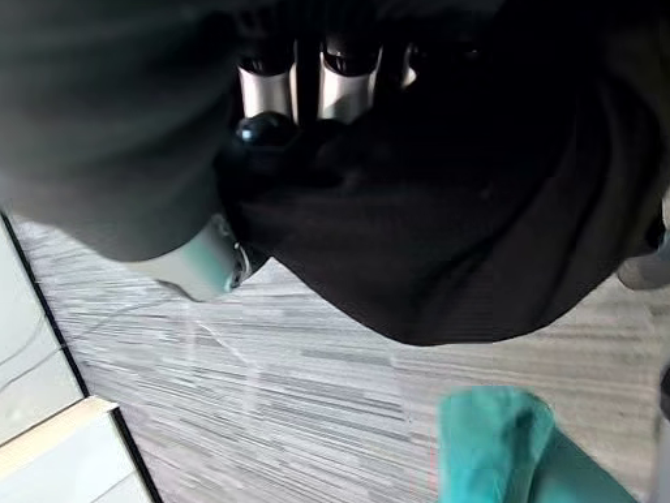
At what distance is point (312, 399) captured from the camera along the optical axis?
1024 mm

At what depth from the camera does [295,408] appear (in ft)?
3.50

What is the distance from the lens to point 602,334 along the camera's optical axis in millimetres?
620

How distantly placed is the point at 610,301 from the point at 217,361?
1.02m

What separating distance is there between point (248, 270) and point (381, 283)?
0.04 metres

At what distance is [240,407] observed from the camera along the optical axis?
121.0cm

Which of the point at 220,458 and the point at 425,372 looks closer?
the point at 425,372

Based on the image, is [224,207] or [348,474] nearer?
[224,207]

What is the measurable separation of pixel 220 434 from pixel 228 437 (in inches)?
1.60

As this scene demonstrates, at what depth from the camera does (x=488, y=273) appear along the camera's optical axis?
3.56 inches

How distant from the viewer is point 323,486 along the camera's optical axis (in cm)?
109.5

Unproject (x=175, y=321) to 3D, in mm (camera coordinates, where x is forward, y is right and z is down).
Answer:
(1271, -527, 230)

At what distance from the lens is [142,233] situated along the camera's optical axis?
0.07 metres

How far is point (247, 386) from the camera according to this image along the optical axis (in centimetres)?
116.0

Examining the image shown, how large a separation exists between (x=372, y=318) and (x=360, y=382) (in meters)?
0.86

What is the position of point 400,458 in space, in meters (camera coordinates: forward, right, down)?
(0.915, 0.151, 0.478)

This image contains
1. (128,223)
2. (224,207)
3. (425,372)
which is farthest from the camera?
(425,372)

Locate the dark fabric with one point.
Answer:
(456, 227)
